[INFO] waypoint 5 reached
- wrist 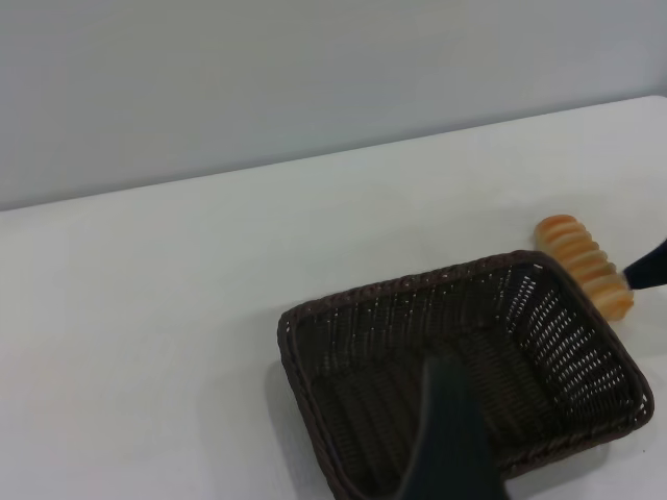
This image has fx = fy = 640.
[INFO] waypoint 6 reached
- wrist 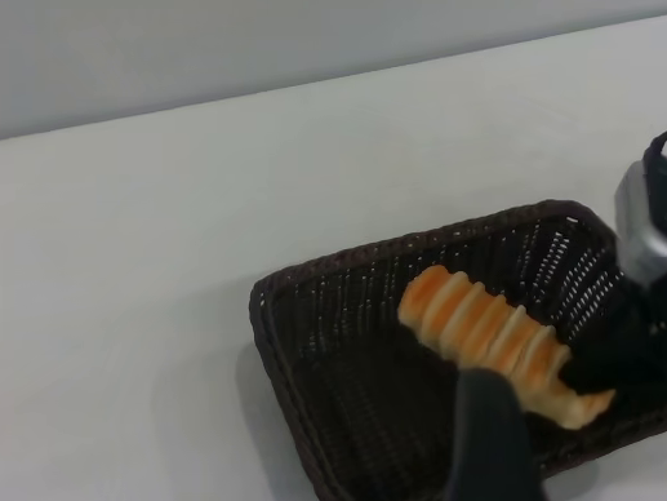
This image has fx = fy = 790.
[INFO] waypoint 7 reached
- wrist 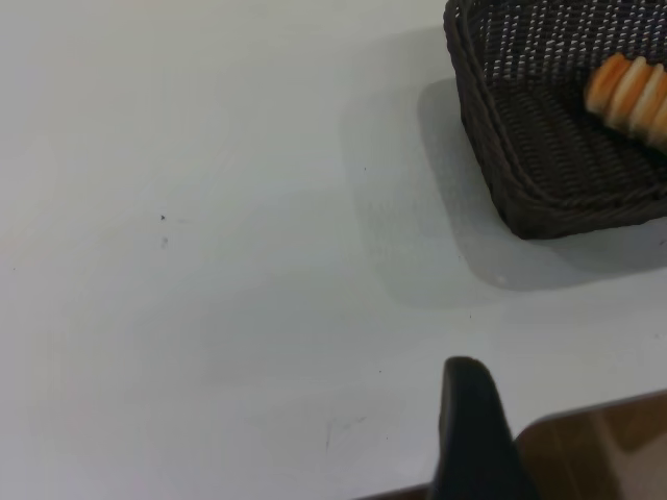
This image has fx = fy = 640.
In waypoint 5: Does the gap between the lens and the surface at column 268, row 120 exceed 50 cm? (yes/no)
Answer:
Yes.
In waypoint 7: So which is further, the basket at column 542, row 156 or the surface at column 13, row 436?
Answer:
The basket at column 542, row 156.
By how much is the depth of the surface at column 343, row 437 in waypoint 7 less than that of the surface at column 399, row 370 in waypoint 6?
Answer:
21.6 cm.
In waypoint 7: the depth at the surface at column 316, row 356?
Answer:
~43.8 cm.
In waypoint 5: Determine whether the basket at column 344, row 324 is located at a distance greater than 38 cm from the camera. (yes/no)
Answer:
Yes.
